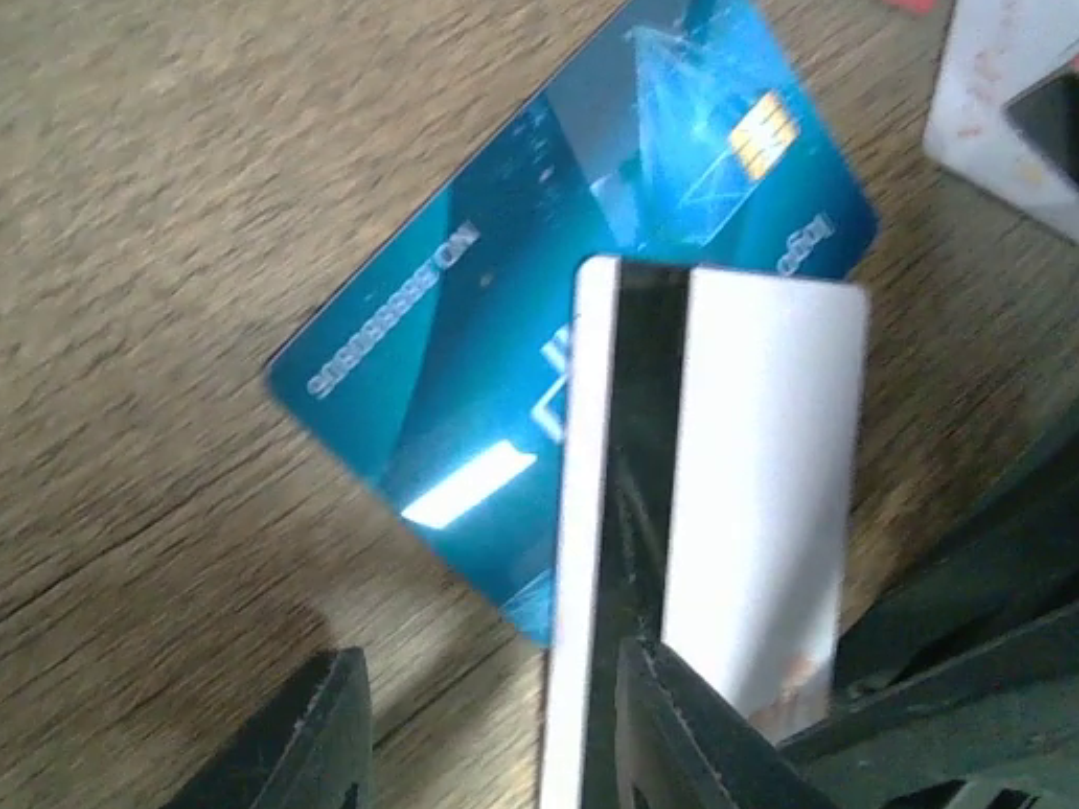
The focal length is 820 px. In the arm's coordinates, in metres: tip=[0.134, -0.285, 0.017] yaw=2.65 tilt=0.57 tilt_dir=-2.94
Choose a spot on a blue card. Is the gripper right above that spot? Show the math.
Blue card: at (674, 147)
Spot straight below the gripper: (456, 661)
Error right in the picture ≈ 0.033 m
Error up in the picture ≈ 0.066 m
Picture right, in the arm's axes = (cos(yaw), sin(yaw)) = (cos(2.65), sin(2.65)) = (-0.882, 0.472)
Picture up, in the arm's axes = (-sin(yaw), cos(yaw)) = (-0.472, -0.882)
Move = error right × picture right + error up × picture up = 0.033 × (-0.882, 0.472) + 0.066 × (-0.472, -0.882) = (-0.060, -0.043) m
New position = tip + move = (0.134, -0.285) + (-0.060, -0.043) = (0.074, -0.328) m
Distance to move = √((-0.060)² + (-0.043)²) = 0.074 m
Lined up (within 0.02 m)? 0.074 ≥ 0.02, so no
